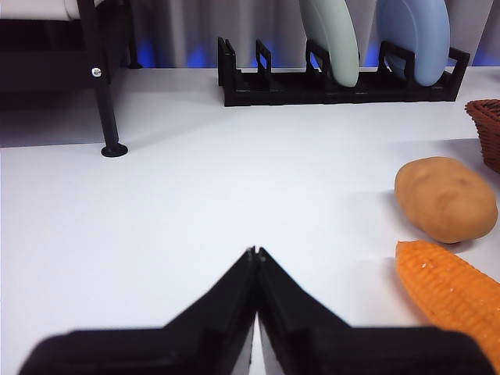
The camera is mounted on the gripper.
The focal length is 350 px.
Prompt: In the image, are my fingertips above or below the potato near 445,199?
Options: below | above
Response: below

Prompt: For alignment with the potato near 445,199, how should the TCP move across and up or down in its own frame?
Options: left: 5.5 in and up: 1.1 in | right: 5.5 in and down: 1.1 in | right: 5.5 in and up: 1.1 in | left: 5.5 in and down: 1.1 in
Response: right: 5.5 in and down: 1.1 in

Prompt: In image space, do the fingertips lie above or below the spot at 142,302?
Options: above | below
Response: above

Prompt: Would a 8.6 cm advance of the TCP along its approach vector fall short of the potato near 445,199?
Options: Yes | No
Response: Yes

